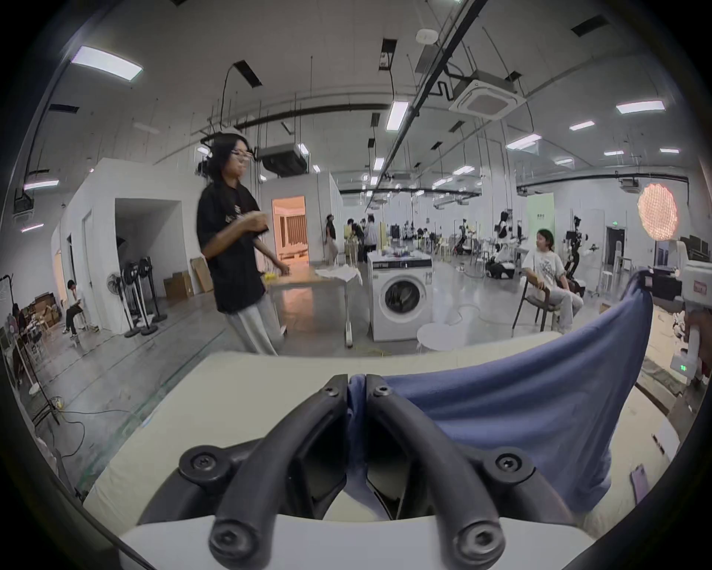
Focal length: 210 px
(1) What's the distance from my viewpoint to the spot at (387, 259)? [meters]
Solution: 1.97
(2) How far away from the viewer does the spot at (487, 133) sit? [meters]
Solution: 5.00
(3) If I drew a straight line from the spot at (325, 216) to the spot at (357, 345), how long would it be? [meters]
Solution: 5.39
(4) Judging by depth only, is the spot at (357, 345) nearer to the viewer than the spot at (328, 253)?
Solution: yes
